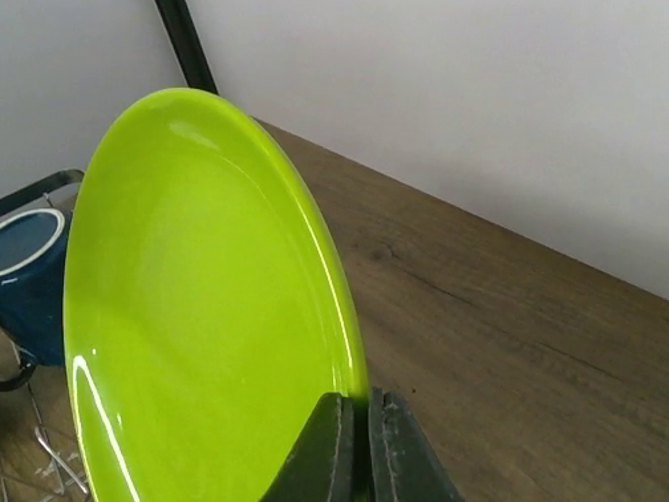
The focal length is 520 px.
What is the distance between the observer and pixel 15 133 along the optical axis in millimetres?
627

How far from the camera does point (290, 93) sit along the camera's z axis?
0.597 meters

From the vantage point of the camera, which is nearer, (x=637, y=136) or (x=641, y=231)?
(x=637, y=136)

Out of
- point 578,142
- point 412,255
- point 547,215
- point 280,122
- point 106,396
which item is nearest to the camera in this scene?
point 106,396

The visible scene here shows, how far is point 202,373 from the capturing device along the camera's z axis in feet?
0.523

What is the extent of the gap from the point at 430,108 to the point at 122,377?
0.338m

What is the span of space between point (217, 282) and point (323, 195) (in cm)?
38.8

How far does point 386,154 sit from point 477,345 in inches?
9.20

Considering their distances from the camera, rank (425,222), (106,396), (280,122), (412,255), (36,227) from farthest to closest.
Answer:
(280,122)
(425,222)
(412,255)
(36,227)
(106,396)

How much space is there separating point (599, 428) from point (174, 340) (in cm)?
25.7

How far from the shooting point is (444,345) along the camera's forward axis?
1.197 feet

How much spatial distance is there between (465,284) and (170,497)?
28.6 cm

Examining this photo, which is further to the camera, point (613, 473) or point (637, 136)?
point (637, 136)

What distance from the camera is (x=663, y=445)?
11.20 inches

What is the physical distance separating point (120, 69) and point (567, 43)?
566 millimetres

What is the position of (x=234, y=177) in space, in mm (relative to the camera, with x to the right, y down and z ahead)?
(-26, -19, 134)

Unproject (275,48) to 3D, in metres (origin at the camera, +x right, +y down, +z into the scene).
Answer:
(-0.065, -0.223, 0.565)

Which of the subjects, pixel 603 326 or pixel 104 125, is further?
pixel 104 125

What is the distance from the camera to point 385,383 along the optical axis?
13.86 inches

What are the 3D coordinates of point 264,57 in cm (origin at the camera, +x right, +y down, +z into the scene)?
(-8.0, -22.3, 59.5)

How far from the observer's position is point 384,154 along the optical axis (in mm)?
524

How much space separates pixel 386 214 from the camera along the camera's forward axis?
0.488 meters

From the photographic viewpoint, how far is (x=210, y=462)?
158mm
